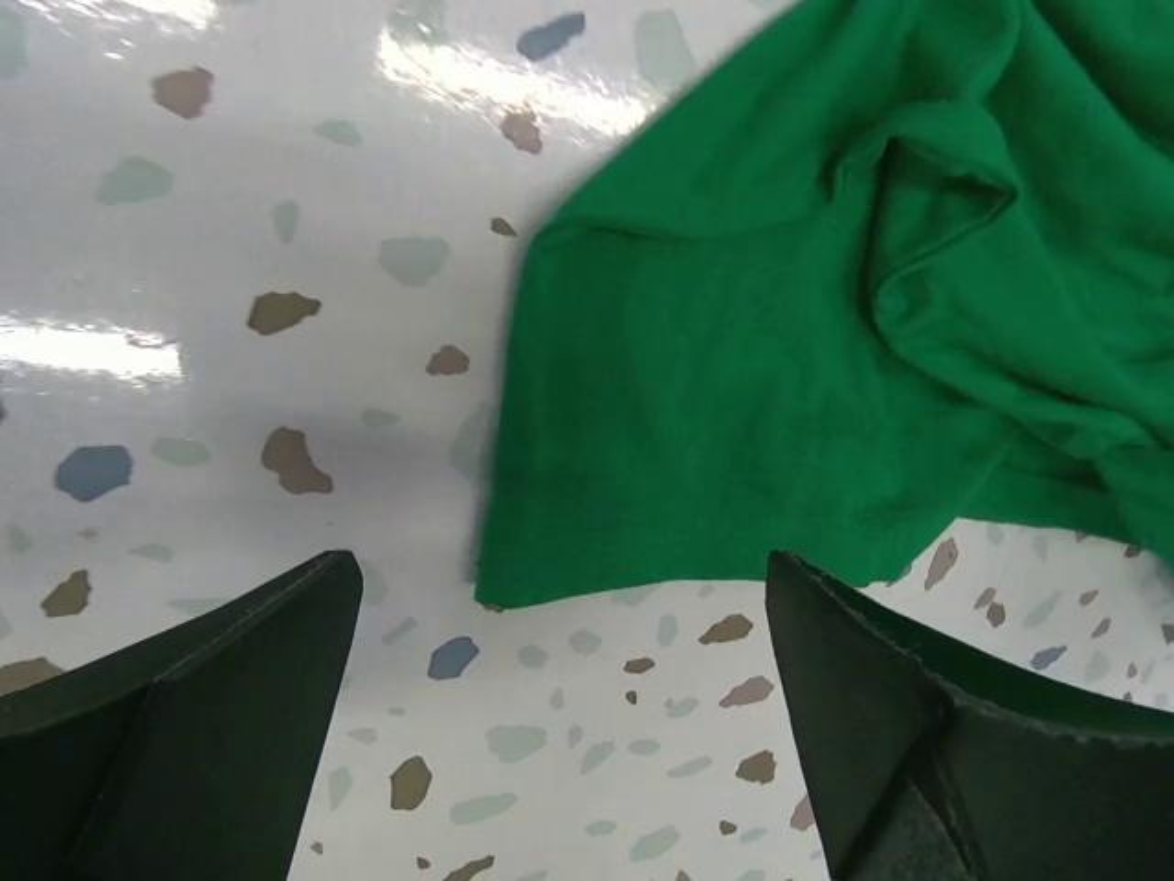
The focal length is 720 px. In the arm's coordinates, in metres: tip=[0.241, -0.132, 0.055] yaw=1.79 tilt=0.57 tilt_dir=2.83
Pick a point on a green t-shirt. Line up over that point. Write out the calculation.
Green t-shirt: pixel (853, 311)
Spot straight below the gripper: (514, 486)
Error right in the image ≈ 0.098 m
Error up in the image ≈ 0.041 m
Image right, in the arm's axes = (cos(yaw), sin(yaw)) = (cos(1.79), sin(1.79)) = (-0.217, 0.976)
Image up, in the arm's axes = (-sin(yaw), cos(yaw)) = (-0.976, -0.217)
Move = error right × image right + error up × image up = 0.098 × (-0.217, 0.976) + 0.041 × (-0.976, -0.217) = (-0.061, 0.087) m
Target = tip + move = (0.241, -0.132) + (-0.061, 0.087) = (0.180, -0.045) m
Distance to move = √((-0.061)² + 0.087²) = 0.106 m
Lined up already (within 0.02 m)? 0.106 ≥ 0.02, so no
